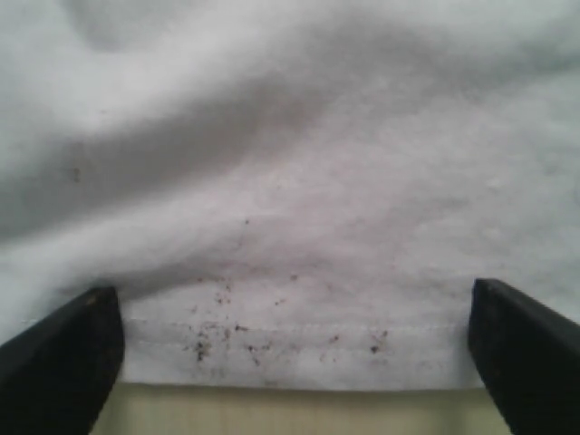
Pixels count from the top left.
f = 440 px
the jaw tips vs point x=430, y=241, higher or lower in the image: lower
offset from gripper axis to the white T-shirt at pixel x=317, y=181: 0.6cm right, 3.6cm up
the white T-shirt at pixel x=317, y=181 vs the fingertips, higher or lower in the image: higher
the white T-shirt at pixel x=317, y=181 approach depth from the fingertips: 0.7cm
